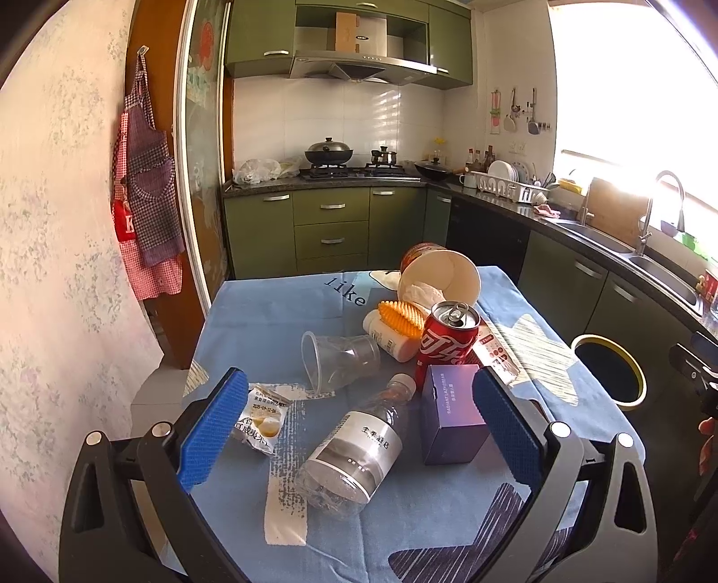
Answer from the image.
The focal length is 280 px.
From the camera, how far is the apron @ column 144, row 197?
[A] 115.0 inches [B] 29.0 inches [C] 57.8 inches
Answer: [B] 29.0 inches
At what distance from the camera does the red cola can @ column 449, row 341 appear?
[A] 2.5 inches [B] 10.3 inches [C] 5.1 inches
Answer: [B] 10.3 inches
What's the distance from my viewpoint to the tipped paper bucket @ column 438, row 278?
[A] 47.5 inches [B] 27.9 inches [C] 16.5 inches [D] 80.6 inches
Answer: [C] 16.5 inches
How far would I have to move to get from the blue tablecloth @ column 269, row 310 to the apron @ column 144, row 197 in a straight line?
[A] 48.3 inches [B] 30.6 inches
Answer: [B] 30.6 inches
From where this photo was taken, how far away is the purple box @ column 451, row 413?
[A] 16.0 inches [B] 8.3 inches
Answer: [B] 8.3 inches
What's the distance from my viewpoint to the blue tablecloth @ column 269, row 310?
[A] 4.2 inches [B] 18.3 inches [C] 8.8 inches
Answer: [B] 18.3 inches
